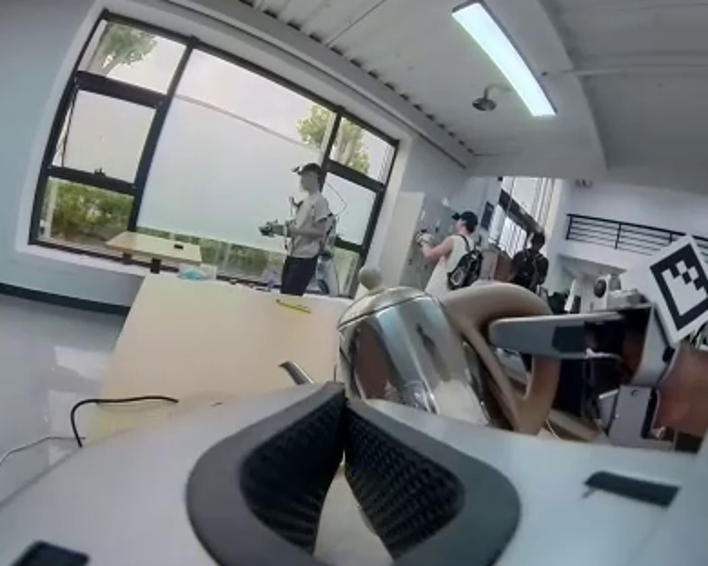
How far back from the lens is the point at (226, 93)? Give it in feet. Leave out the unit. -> 6.7
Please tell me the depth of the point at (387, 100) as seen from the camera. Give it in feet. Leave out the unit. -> 8.4
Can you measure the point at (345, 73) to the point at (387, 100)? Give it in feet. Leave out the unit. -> 1.8
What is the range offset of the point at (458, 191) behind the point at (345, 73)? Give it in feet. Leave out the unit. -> 5.0
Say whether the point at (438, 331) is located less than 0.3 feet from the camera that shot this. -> no
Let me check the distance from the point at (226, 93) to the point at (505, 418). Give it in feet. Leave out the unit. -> 9.6
